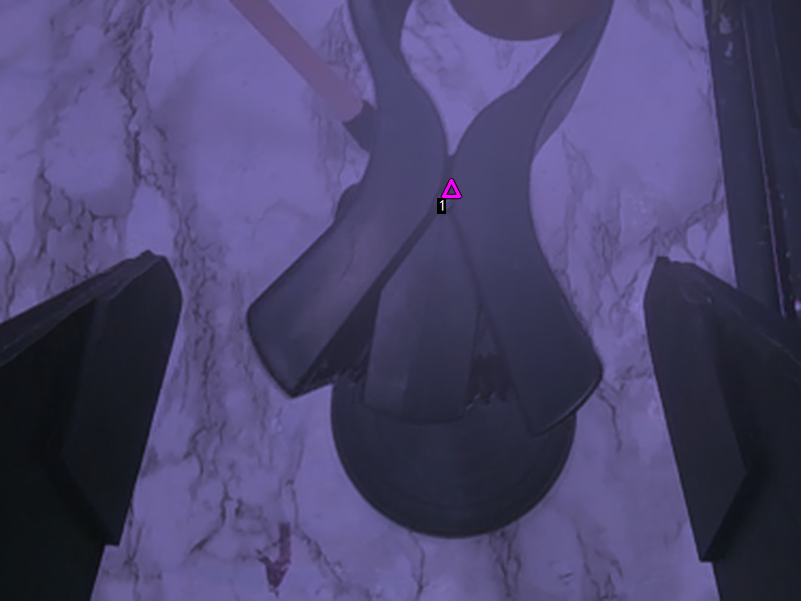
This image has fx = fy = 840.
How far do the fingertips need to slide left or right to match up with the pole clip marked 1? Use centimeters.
0.7 to the right

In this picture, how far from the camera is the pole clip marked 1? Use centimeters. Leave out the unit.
12.6

